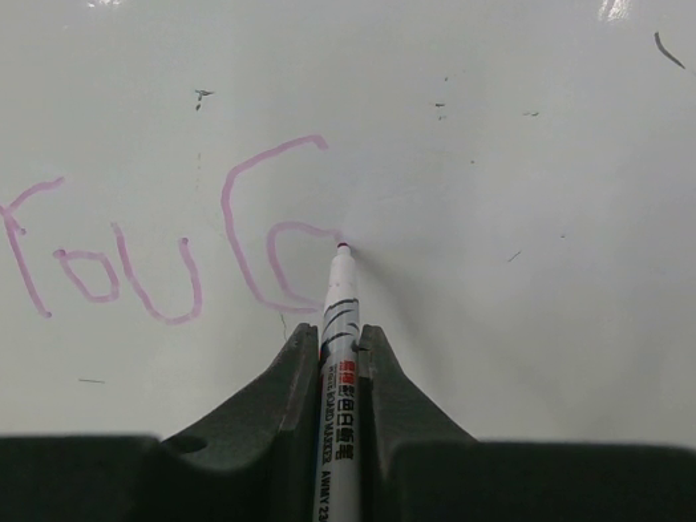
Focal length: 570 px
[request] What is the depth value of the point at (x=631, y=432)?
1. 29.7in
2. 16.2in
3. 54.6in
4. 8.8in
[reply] 4.
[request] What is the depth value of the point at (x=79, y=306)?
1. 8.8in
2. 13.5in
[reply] 1.
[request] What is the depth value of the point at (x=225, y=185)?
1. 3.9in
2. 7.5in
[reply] 2.
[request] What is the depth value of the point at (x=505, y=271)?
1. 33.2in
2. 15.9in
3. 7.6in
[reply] 3.
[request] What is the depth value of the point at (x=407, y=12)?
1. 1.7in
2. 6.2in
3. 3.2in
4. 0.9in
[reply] 2.
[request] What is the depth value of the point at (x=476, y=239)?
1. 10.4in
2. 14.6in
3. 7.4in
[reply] 3.
